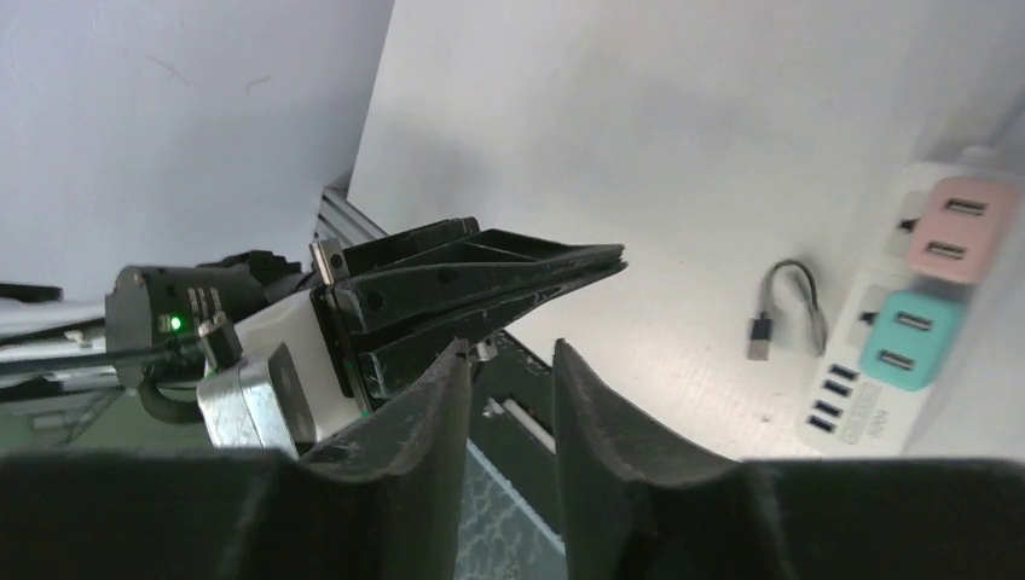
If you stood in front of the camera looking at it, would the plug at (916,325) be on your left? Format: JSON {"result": "yes"}
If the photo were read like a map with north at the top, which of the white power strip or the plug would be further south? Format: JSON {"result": "the white power strip"}
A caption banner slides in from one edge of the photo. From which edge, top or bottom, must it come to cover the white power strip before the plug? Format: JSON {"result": "bottom"}
